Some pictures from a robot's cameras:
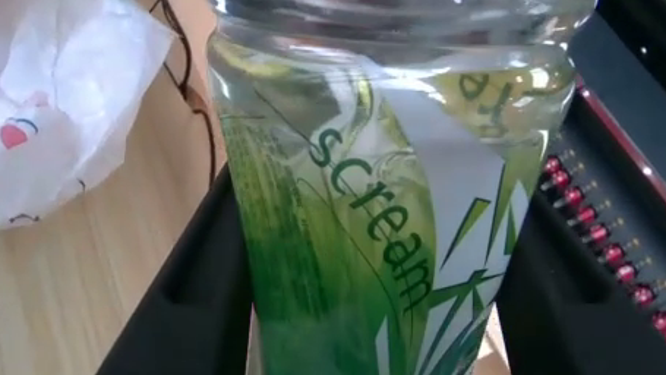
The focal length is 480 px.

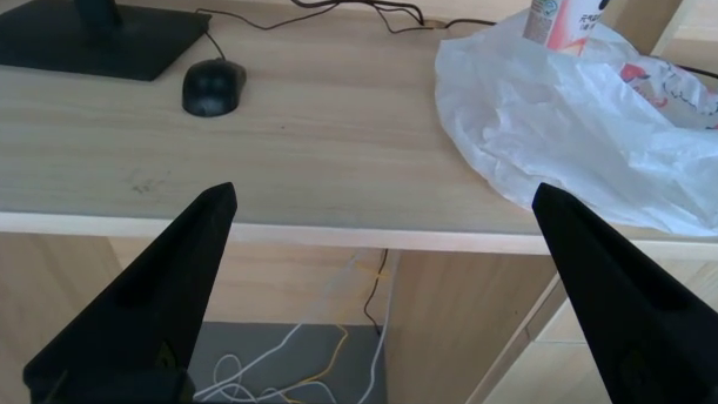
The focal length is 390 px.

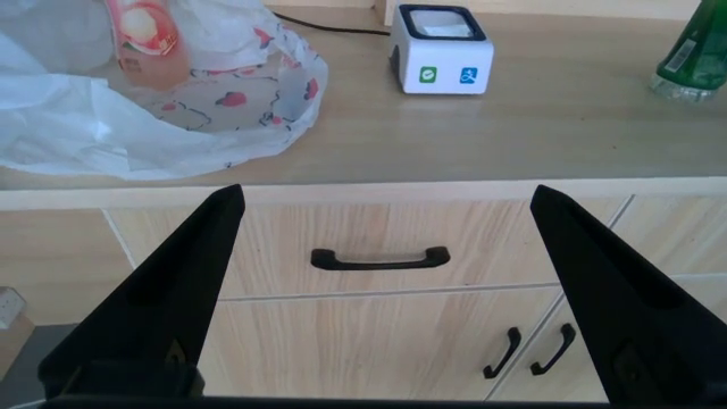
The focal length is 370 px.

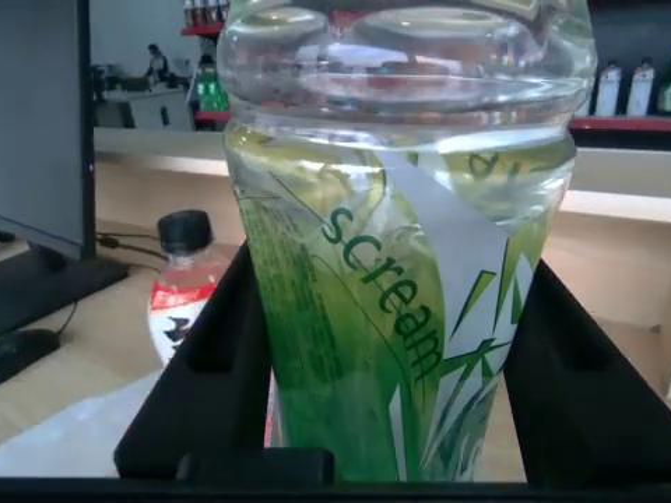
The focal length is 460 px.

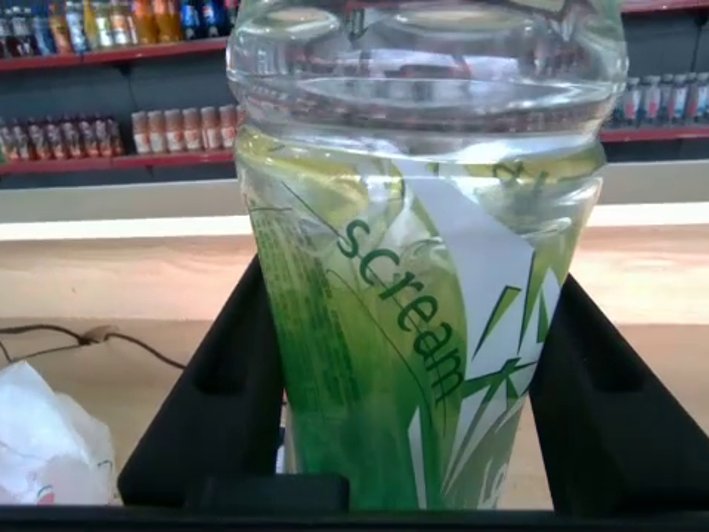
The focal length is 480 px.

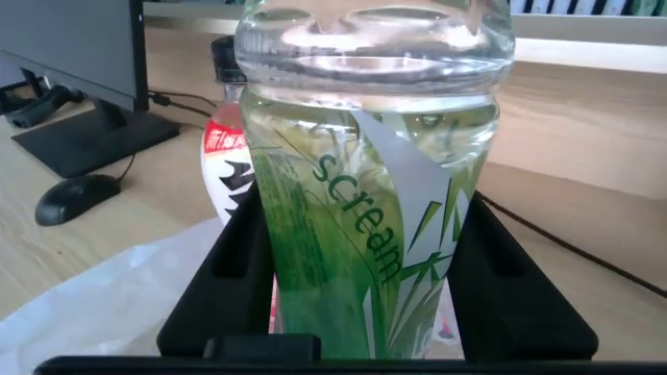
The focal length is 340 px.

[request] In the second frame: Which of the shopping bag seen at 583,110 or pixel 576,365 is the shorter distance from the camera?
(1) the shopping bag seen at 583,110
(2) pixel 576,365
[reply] 1
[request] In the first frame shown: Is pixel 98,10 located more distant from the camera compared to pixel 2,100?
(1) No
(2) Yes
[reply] 2
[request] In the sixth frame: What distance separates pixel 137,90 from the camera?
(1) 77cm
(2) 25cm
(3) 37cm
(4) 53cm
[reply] 3
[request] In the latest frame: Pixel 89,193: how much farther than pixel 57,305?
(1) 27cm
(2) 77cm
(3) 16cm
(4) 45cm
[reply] 3
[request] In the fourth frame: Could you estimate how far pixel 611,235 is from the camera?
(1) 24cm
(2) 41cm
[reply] 2
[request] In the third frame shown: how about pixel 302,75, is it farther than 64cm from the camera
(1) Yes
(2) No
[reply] 2
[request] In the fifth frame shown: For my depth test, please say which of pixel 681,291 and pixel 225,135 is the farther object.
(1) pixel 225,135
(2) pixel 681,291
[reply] 1
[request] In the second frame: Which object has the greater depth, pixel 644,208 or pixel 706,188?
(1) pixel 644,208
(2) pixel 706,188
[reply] 1
